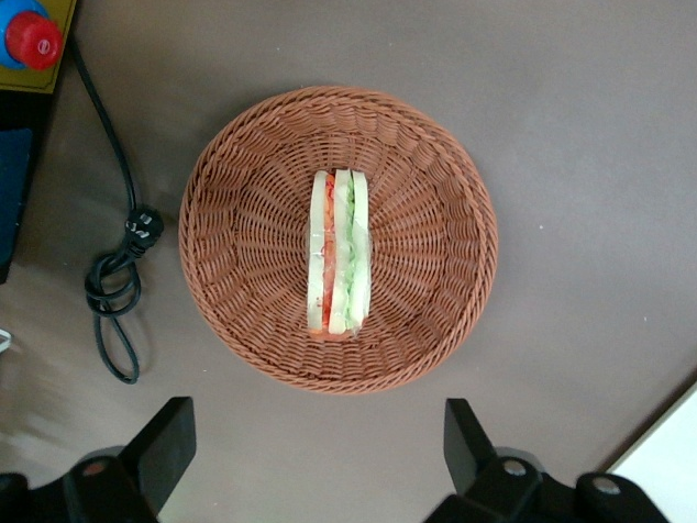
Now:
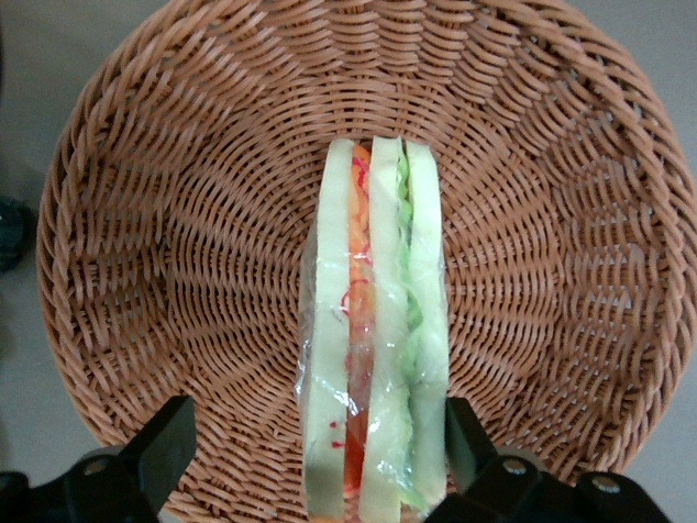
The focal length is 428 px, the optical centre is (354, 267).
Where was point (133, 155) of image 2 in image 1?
[219, 185]
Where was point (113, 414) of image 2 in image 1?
[218, 315]
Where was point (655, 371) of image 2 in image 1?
[478, 277]
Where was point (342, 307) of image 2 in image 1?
[321, 253]
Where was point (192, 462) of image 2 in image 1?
[257, 340]
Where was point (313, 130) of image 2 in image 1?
[308, 165]
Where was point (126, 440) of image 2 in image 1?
[225, 327]
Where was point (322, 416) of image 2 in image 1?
[313, 296]
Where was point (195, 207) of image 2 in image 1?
[249, 207]
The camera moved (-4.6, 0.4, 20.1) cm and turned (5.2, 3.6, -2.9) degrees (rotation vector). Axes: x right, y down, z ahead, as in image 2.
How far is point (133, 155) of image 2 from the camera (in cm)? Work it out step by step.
Same point in image 1: (219, 185)
Lens distortion: small
Corrected for the turn = (219, 185) rotated by (-5.2, -3.6, 2.9) degrees = (194, 216)
Parallax in x = 194 - 133 = 61 px
Pixels from centre = 194 - 354 = -160 px
Depth = (focal length * move right - pixels from centre * move ahead) / parallax = (428 * (-4.6) - (-160) * 20.1) / 61 = (-1968.8 - (-3216)) / 61 = 1247.2 / 61 = 20.4 cm
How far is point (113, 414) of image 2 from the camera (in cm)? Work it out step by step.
Same point in image 1: (218, 315)
Lens distortion: small
Corrected for the turn = (218, 315) rotated by (-5.2, -3.6, 2.9) degrees = (182, 348)
Parallax in x = 182 - 113 = 69 px
Pixels from centre = 182 - 354 = -172 px
Depth = (focal length * move right - pixels from centre * move ahead) / parallax = (428 * (-4.6) - (-172) * 20.1) / 69 = (-1968.8 - (-3457.2)) / 69 = 1488.4 / 69 = 21.6 cm
